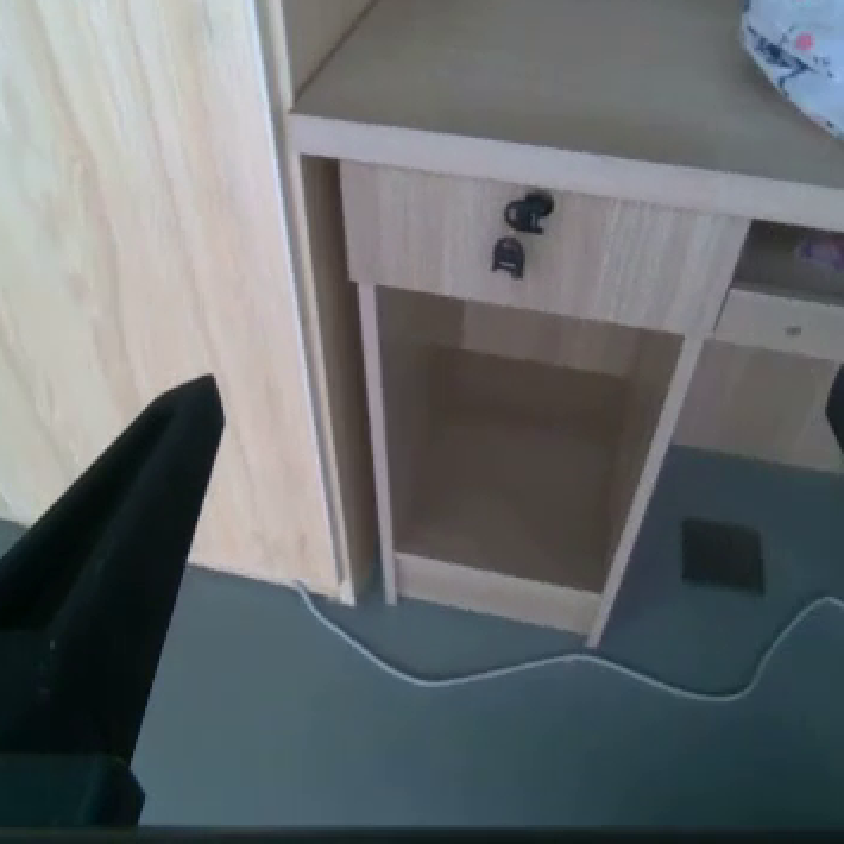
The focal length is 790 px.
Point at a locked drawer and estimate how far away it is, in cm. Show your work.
Pixel: (626, 262)
Opposite edges: (345, 220), (728, 278)
Size in the image = sqrt((728 - 345)^2 + (278 - 220)^2) = 387 px
True size ≈ 28.3 cm
Depth = focal length * true size / size in the image = 790 * 28.3 / 387 = 57.8 cm
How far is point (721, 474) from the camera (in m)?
1.182
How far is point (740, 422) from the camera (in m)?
1.165
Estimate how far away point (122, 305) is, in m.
0.691
